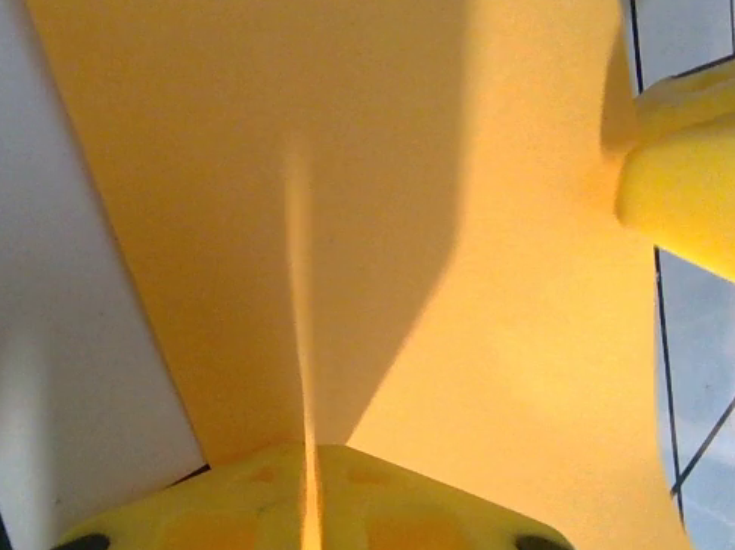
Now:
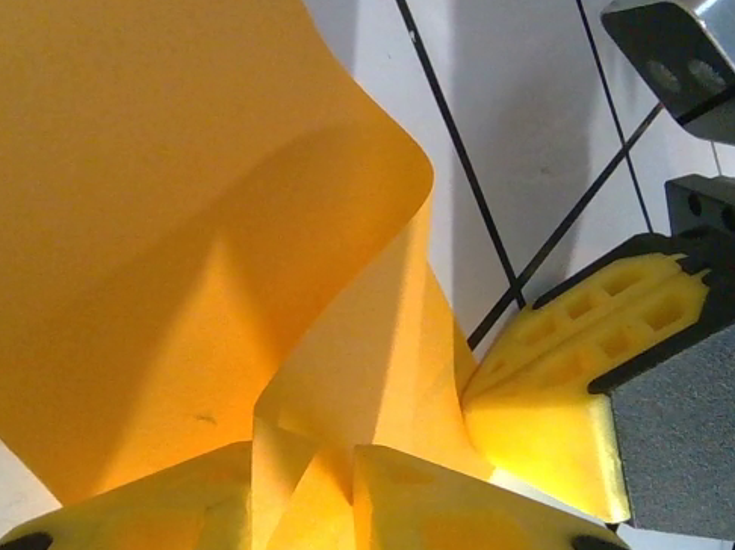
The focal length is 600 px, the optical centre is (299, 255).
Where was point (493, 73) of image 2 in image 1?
[693, 306]
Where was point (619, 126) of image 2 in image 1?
out of view
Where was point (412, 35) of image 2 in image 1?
[657, 275]
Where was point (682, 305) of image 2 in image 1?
out of view
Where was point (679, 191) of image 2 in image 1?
out of view
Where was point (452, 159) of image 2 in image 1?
[661, 374]
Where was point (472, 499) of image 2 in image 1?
on the gripper
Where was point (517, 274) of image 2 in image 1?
[680, 472]
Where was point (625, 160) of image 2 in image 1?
out of view
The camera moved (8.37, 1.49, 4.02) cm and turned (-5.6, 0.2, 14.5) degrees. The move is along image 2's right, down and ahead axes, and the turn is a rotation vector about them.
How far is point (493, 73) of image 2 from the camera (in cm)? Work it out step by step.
Same point in image 1: (693, 306)
Lens distortion: small
Without the rotation = (693, 306) rotated by (5.6, -0.2, -14.5) degrees = (685, 148)
Parallax in x = 685 - 493 = 192 px
Pixels from centre = 685 - 299 = 386 px
Depth = (focal length * move right - pixels from centre * move ahead) / parallax = (600 * 8.37 - 386 * 4.02) / 192 = (5022 - 1551.72) / 192 = 3470.28 / 192 = 18.1 cm
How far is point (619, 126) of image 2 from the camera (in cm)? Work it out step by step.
Same point in image 1: out of view, so can't triangulate
Depth by eye ~ 23.2 cm
